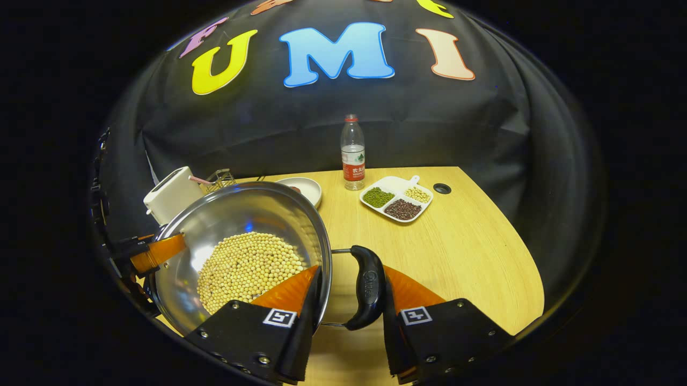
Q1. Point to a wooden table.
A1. (461, 252)

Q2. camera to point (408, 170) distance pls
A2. 21.8 inches.

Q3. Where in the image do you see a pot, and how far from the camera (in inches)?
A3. (241, 212), 9.0 inches

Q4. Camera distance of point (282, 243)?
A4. 8.3 inches.

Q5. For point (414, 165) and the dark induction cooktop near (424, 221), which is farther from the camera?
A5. Dark induction cooktop not visible.

